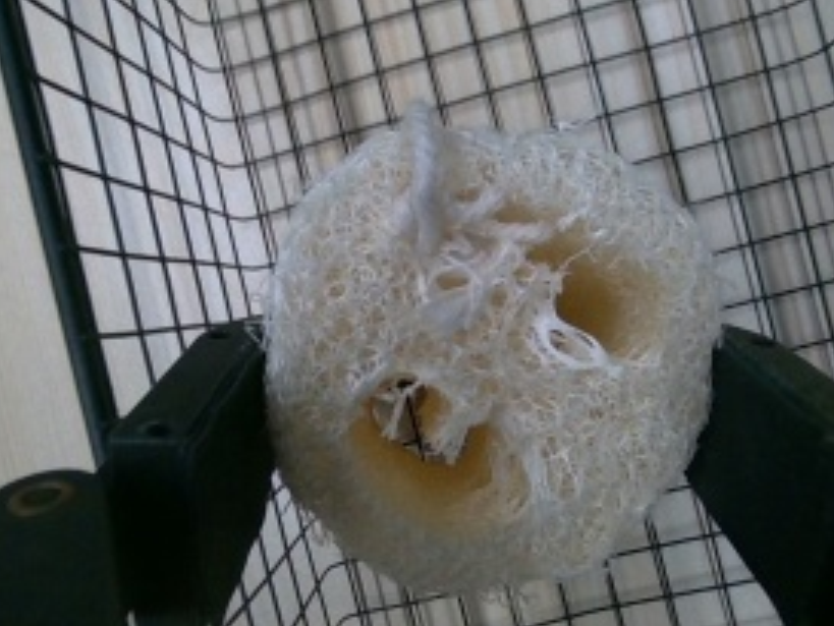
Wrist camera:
Guess how far the pale round loofah sponge is from the lens. Report lengths in centimetres. A rough figure will do. Digits only.
7
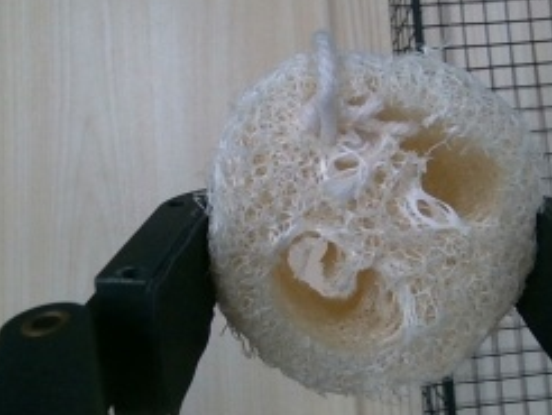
Guess how far the pale round loofah sponge is from the lens. Report lengths in centimetres. A rough figure will do. Digits only.
7
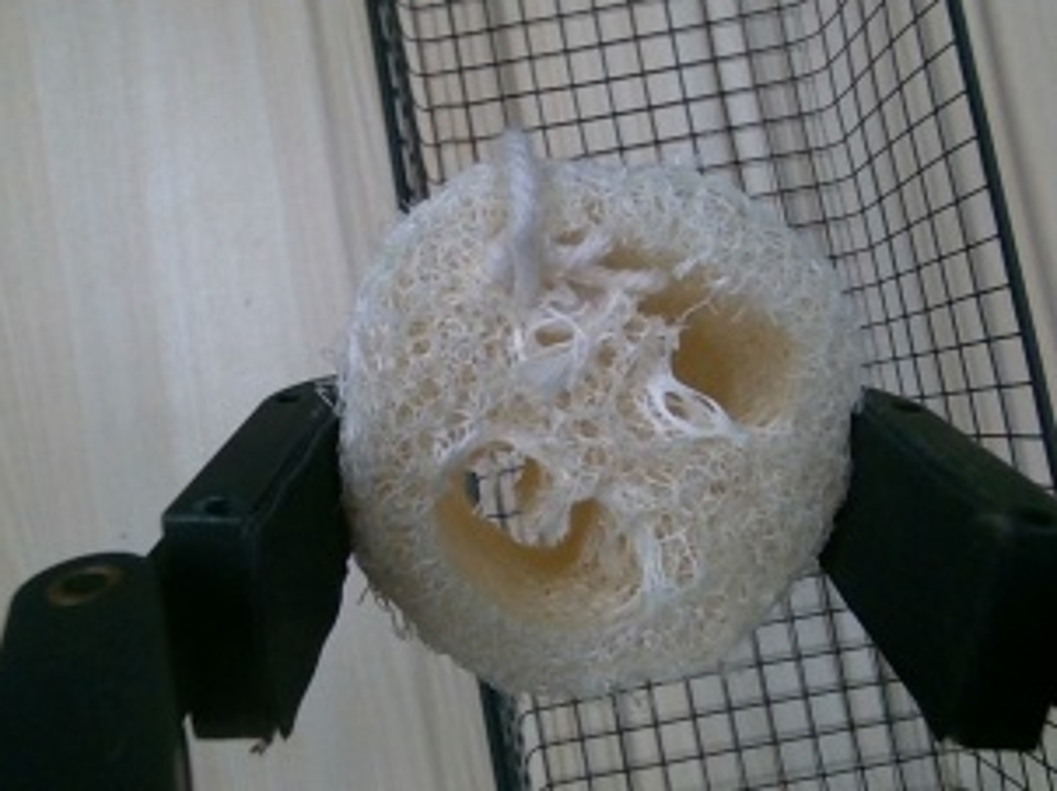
Guess how far the basket is from the lens. Report lengths in centimetres. A rough figure will do. Digits only.
27
